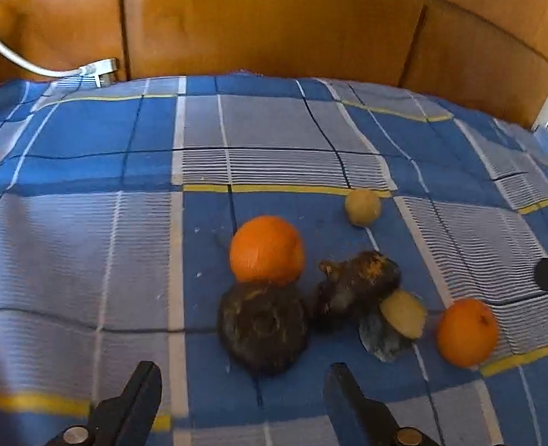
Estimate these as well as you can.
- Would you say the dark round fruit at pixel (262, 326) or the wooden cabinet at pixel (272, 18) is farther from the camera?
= wooden cabinet
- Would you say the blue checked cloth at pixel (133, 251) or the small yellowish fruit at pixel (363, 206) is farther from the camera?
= small yellowish fruit
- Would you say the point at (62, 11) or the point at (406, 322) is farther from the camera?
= point at (62, 11)
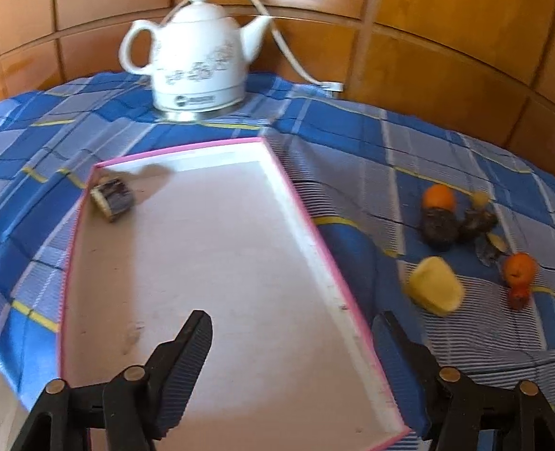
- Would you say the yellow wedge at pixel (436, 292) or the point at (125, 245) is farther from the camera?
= point at (125, 245)
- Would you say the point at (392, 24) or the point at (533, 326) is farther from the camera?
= point at (392, 24)
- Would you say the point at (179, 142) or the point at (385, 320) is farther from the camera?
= point at (179, 142)
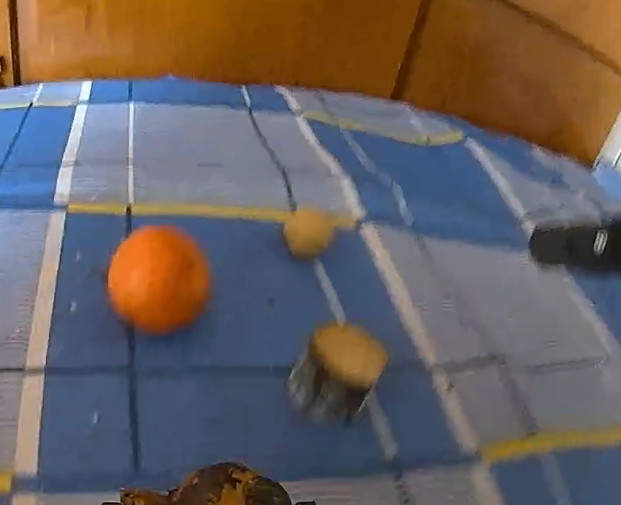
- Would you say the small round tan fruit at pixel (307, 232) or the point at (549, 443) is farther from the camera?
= small round tan fruit at pixel (307, 232)
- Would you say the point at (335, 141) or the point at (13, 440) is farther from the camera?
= point at (335, 141)
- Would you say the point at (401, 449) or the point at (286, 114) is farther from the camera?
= point at (286, 114)
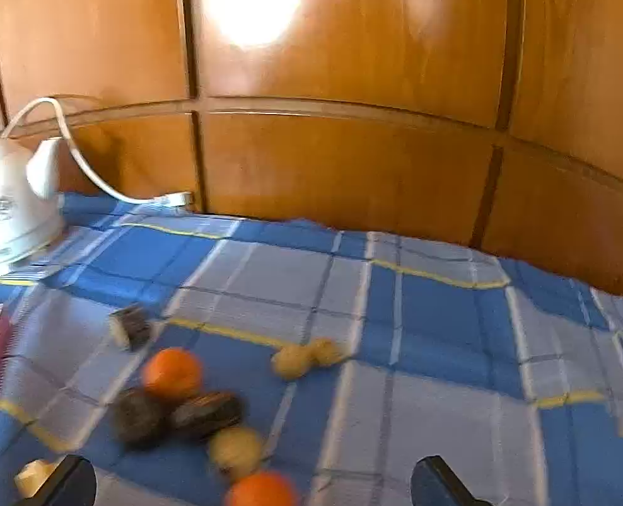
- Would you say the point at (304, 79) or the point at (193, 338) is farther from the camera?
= point at (304, 79)
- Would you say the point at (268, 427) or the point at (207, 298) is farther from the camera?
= point at (207, 298)
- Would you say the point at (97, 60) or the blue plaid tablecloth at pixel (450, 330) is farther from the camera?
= point at (97, 60)
